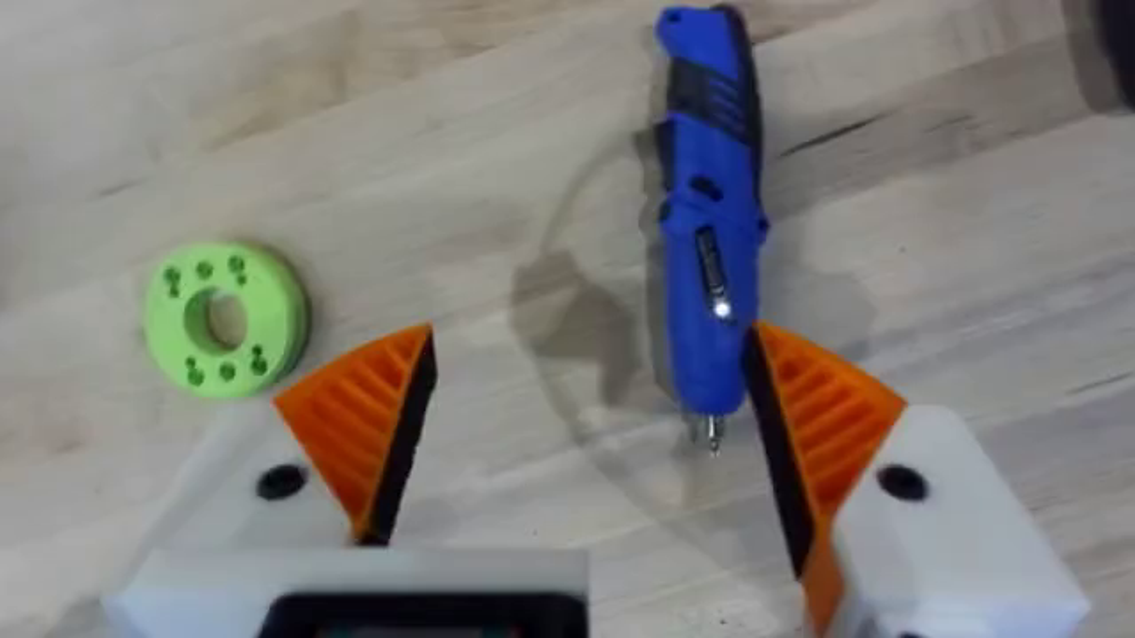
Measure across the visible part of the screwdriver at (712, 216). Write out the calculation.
Actual span ~ 5.1 cm
Opposite edges: (660, 219), (764, 215)
Span in pixels = sqrt((764 - 660)**2 + (219 - 215)**2) = 104 px
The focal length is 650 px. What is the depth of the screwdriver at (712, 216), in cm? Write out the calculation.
Depth = focal length * actual span / span in pixels = 650 * 5.1 / 104 = 31.9 cm
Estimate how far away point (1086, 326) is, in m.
0.345
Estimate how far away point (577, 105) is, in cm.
35.5
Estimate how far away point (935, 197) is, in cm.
34.5
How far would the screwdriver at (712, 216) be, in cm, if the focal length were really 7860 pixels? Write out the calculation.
Depth = focal length * actual span / span in pixels = 7860 * 5.1 / 104 = 385.4 cm
